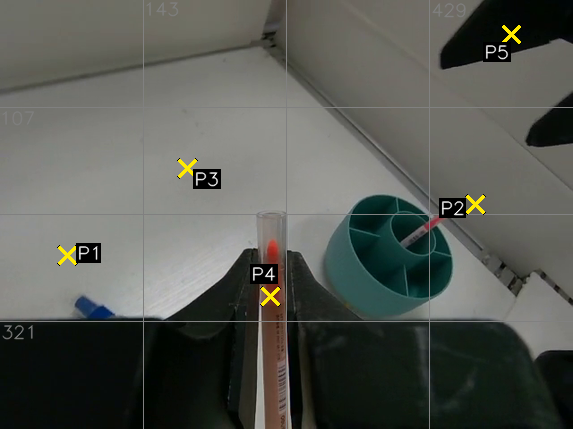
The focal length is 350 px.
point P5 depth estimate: 206 mm
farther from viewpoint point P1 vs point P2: point P2
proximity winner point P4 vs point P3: point P4
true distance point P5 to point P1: 451 mm
